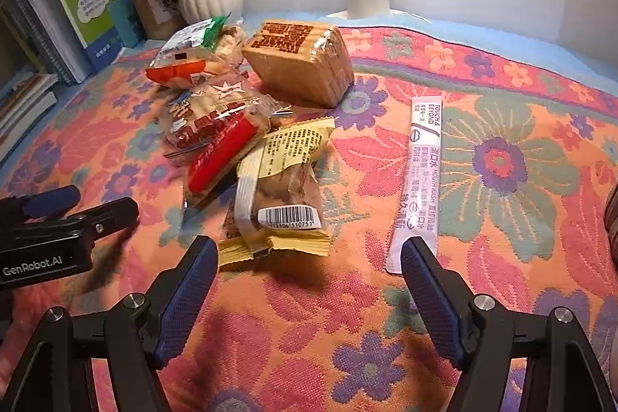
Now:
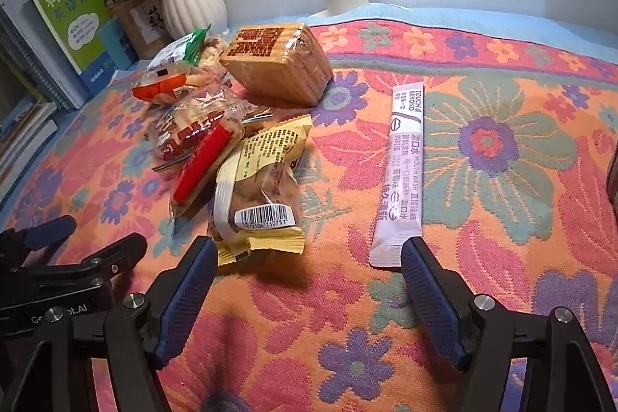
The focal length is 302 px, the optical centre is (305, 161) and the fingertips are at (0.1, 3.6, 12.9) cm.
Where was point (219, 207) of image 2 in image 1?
[241, 203]
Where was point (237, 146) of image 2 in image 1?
[260, 141]
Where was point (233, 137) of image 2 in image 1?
[257, 132]
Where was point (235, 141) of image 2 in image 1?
[259, 137]
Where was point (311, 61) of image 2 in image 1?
[337, 63]
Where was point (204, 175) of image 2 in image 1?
[223, 167]
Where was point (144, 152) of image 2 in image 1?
[151, 136]
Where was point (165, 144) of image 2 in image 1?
[180, 131]
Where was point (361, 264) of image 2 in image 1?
[377, 269]
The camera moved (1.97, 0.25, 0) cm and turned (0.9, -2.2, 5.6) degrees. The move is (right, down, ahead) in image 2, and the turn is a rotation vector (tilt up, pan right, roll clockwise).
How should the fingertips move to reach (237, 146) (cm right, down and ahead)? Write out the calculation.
Same point in image 1: (260, 141)
Lens distortion: small
Without the rotation = (260, 141) rotated by (-0.9, 2.2, -5.6) degrees = (270, 150)
Parallax in x = 270 - 237 = 33 px
Pixels from centre = 270 - 305 = -35 px
Depth = (focal length * move right - pixels from centre * move ahead) / parallax = (302 * 1.97 - (-35) * 0) / 33 = (594.94 - 0) / 33 = 594.94 / 33 = 18.0 cm
Right of the camera = (x - centre x) * depth / focal length = (237 - 305) * 18.0 / 302 = -4.1 cm
Down from the camera = (y - centre y) * depth / focal length = (146 - 161) * 18.0 / 302 = -0.9 cm
Offset = (right, down, depth) - fingertips = (-4.1, -0.9, 18.0) - (0.1, 3.6, 12.9) = (-4.2, -4.5, 5.1) cm
Would closing now pinch that exact spot? no
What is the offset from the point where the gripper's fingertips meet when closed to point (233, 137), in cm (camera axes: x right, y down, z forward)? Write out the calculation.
Same point in image 1: (257, 132)
Lens distortion: small
Without the rotation = (257, 132) rotated by (-0.9, 2.2, -5.6) degrees = (267, 141)
Parallax in x = 267 - 233 = 34 px
Pixels from centre = 267 - 305 = -38 px
Depth = (focal length * move right - pixels from centre * move ahead) / parallax = (302 * 1.97 - (-38) * 0) / 34 = (594.94 - 0) / 34 = 594.94 / 34 = 17.5 cm
Right of the camera = (x - centre x) * depth / focal length = (233 - 305) * 17.5 / 302 = -4.2 cm
Down from the camera = (y - centre y) * depth / focal length = (137 - 161) * 17.5 / 302 = -1.4 cm
Offset = (right, down, depth) - fingertips = (-4.2, -1.4, 17.5) - (0.1, 3.6, 12.9) = (-4.3, -5.0, 4.6) cm
Would closing now pinch that exact spot? no
